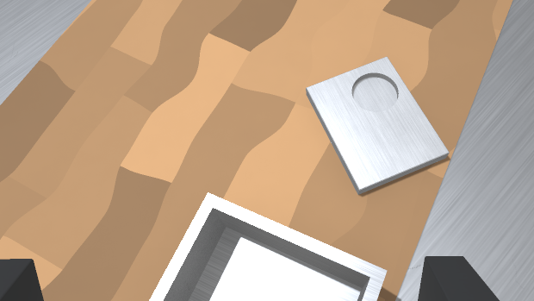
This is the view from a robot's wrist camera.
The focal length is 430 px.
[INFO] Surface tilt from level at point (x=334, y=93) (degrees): 0 deg
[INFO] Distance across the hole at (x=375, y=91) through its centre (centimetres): 3 cm
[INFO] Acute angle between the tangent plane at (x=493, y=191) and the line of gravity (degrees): 90 deg
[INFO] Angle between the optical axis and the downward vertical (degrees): 25 deg
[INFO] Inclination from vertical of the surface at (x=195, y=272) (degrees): 0 deg
